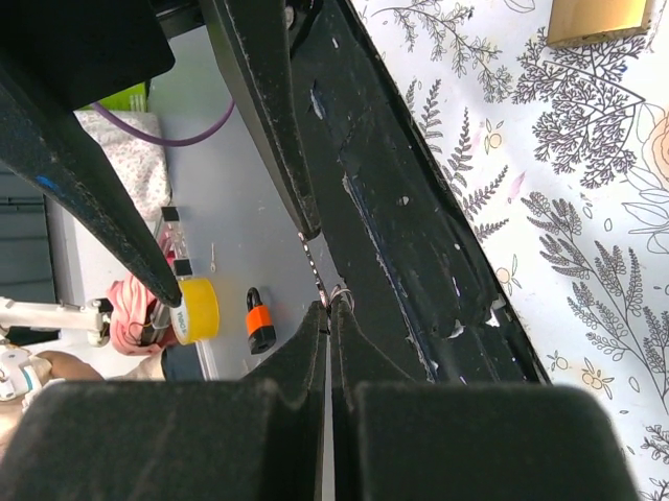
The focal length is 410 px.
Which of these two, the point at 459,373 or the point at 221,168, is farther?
the point at 221,168

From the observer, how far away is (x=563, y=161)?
193mm

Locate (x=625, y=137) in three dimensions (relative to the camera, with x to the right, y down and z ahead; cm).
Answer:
(12.3, -5.0, 17.2)

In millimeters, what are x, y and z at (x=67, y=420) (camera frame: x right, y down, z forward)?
(-21, 13, 33)

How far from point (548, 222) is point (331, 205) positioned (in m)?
0.182

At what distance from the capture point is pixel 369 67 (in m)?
0.301

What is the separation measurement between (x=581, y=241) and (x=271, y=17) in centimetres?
16.7

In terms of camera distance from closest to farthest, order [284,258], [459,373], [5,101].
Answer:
[5,101] → [459,373] → [284,258]

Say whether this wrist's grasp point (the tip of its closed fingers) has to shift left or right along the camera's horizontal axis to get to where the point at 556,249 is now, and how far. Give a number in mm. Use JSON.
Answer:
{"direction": "right", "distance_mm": 110}

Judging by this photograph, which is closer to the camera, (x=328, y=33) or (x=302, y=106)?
(x=328, y=33)

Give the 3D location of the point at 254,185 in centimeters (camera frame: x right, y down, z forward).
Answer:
(-9.1, -7.9, 46.7)

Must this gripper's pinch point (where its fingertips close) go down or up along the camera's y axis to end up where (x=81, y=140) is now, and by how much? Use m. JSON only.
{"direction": "up", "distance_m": 0.051}

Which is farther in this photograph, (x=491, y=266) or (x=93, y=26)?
(x=491, y=266)

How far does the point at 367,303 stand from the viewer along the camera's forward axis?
32.0 centimetres

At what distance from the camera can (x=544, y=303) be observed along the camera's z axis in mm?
206

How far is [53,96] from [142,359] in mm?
963

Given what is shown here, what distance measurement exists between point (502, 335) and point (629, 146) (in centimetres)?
11.4

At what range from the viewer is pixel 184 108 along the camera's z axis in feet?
2.133

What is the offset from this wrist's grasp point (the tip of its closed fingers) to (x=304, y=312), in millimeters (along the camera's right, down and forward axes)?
(-28, 37, 250)

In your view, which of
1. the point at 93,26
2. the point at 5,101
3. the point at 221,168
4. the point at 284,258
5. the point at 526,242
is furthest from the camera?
the point at 221,168

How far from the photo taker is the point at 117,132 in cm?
70.3

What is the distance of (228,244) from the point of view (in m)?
0.549

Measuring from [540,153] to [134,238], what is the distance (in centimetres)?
18.6

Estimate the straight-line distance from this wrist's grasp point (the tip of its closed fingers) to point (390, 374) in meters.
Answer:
0.068

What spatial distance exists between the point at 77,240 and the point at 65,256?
10.3 centimetres

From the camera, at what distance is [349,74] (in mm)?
318

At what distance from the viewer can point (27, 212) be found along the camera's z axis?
198.3 centimetres
